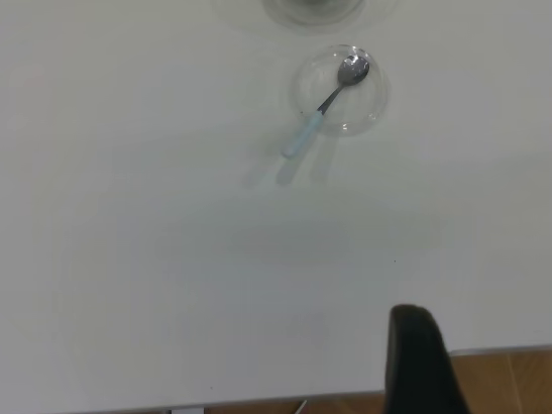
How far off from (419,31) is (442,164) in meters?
0.143

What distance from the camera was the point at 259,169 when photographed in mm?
529

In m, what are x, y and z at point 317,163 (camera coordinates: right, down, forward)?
(0.036, -0.038, 0.529)

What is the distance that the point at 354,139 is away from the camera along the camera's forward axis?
537mm

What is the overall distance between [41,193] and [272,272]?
0.207 meters

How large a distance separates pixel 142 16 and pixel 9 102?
5.78 inches

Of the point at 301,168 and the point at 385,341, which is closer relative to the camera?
the point at 385,341

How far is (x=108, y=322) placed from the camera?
0.479 m

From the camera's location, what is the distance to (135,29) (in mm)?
598

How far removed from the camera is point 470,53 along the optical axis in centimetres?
57.0

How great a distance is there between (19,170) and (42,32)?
14.8cm

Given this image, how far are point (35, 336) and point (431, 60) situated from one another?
411mm

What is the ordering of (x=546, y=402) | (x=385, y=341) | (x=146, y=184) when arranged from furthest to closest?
(x=546, y=402), (x=146, y=184), (x=385, y=341)

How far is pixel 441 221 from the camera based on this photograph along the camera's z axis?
50.0 cm

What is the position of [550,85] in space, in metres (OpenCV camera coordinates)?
(0.246, -0.109, 0.552)

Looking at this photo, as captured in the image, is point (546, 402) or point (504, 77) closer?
point (504, 77)

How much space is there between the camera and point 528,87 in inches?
21.72

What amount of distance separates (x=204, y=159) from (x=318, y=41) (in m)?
0.161

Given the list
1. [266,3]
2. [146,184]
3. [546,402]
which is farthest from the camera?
[546,402]

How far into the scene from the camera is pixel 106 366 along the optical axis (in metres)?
0.465

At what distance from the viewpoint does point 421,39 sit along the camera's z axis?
58.0 centimetres

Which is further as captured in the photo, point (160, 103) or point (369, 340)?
point (160, 103)

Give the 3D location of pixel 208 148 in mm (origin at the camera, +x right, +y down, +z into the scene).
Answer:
(-59, -51, 540)
